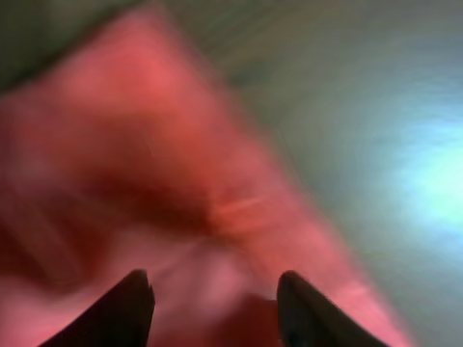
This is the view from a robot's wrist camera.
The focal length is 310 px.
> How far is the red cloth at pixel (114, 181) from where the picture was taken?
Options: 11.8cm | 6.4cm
11.8cm
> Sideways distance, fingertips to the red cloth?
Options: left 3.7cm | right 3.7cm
left 3.7cm
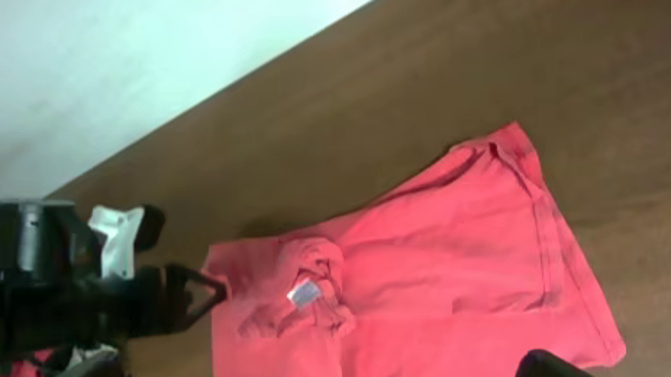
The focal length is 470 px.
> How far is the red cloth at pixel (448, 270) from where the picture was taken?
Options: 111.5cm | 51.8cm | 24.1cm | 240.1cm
51.8cm
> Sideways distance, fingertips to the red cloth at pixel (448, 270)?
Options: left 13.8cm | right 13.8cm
right 13.8cm
